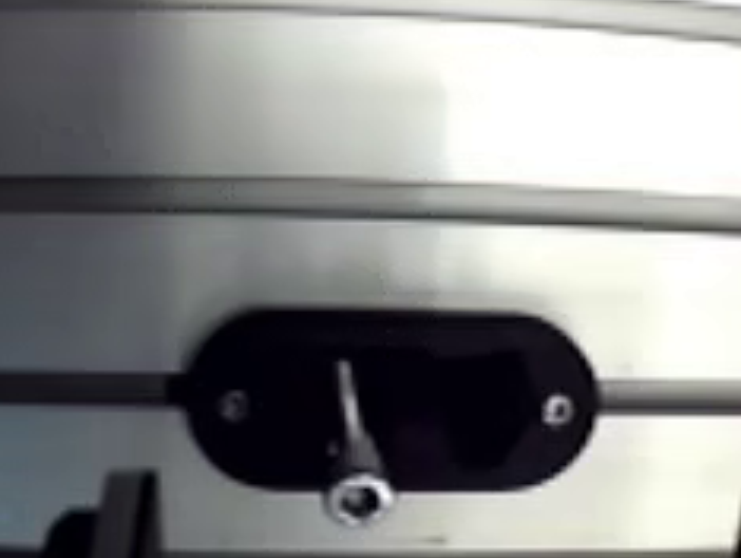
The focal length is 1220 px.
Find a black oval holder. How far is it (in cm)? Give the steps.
Pixel: (460, 404)
Edges: (172, 395), (599, 406)
Span in pixels = sqrt((599 - 172)**2 + (406 - 395)**2) = 427 px
Physical span ~ 10.8 cm
Distance from the camera = focal length * physical span / span in pixels = 1220 * 10.8 / 427 = 30.9 cm
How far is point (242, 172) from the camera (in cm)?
29.1
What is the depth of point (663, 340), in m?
0.307
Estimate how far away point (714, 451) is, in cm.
31.7
